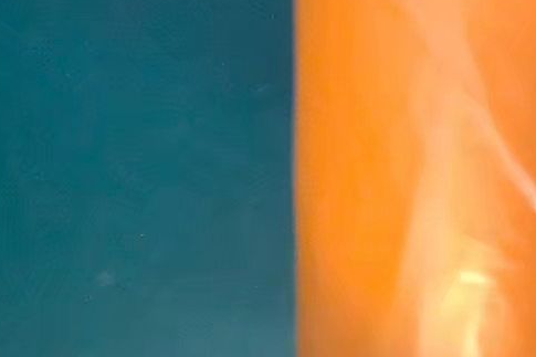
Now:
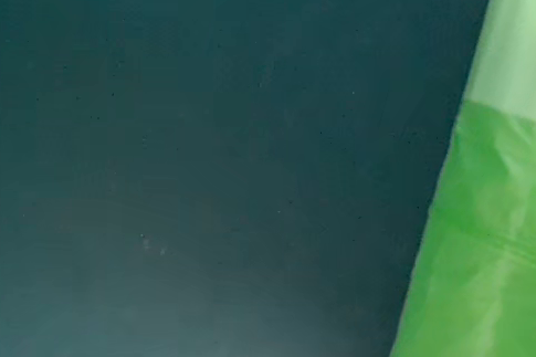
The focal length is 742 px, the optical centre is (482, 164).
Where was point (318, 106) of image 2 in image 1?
out of view
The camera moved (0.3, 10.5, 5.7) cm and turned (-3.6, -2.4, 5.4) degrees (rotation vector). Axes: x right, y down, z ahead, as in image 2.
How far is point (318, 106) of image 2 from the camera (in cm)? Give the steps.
Match in image 1: out of view, so can't triangulate
Depth by eye ≈ 15.1 cm
